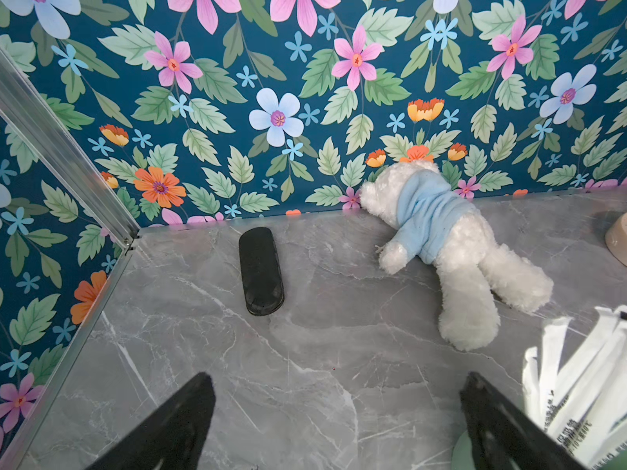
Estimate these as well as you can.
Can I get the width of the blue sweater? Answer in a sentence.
The blue sweater measures 95 mm across.

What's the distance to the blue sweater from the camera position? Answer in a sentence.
The range from the camera to the blue sweater is 391 mm.

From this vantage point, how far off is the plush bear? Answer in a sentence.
The depth at the plush bear is 374 mm.

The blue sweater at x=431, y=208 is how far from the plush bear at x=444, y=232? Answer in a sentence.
Measured point to point, the plush bear at x=444, y=232 and the blue sweater at x=431, y=208 are 40 mm apart.

